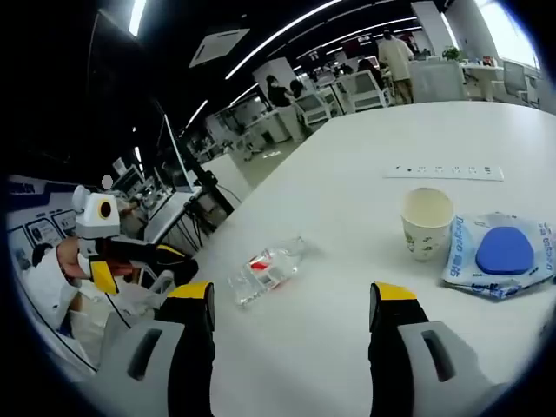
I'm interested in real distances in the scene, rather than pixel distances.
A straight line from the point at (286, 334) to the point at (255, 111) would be 565 centimeters long.
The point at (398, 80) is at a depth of 176 centimeters.
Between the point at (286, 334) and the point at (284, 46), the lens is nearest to the point at (286, 334).
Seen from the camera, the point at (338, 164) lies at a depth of 52 centimeters.
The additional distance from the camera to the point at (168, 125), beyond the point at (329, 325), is 21 centimeters.
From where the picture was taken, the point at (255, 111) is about 497 centimeters away.
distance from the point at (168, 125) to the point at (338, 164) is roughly 51 centimeters
